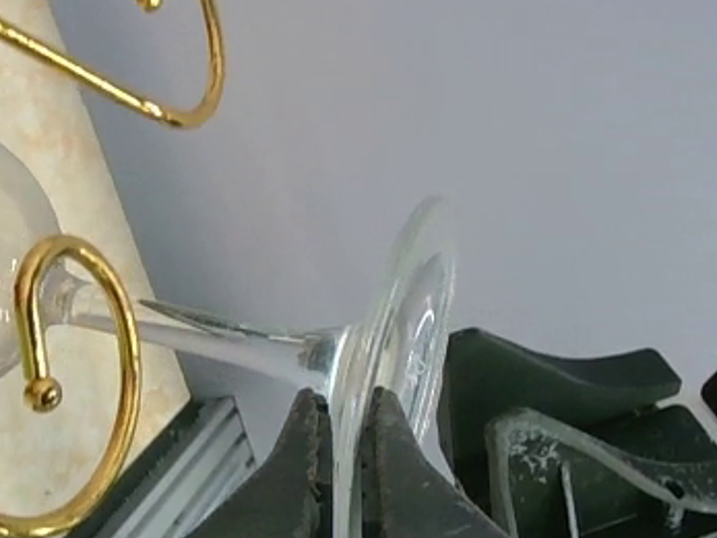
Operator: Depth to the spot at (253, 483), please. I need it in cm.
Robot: 9.8cm.
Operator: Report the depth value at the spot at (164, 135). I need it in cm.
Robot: 73.7cm.
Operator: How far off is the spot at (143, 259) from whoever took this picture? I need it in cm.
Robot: 78.7cm.
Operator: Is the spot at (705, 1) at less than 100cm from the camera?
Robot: Yes.
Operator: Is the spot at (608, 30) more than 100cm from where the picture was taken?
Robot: No.
